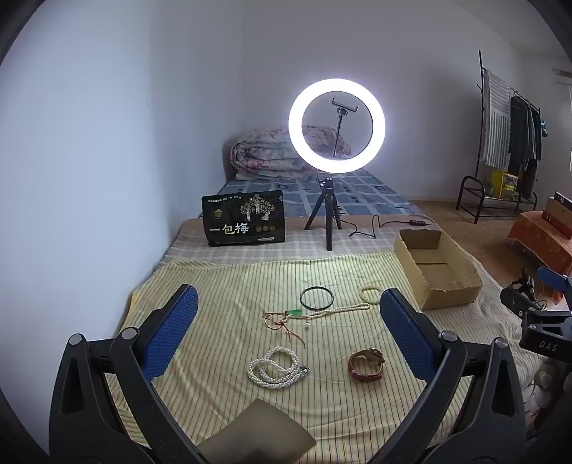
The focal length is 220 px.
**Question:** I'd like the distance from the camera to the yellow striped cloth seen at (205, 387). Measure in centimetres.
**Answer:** 26 cm.

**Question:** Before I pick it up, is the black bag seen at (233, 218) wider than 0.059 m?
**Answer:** Yes.

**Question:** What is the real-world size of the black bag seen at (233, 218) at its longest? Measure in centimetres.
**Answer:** 24 cm.

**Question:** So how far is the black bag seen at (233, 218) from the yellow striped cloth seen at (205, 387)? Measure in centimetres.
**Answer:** 45 cm.

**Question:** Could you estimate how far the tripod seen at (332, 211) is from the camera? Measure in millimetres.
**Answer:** 629 mm.

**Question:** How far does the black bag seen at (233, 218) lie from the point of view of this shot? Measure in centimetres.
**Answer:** 62 cm.

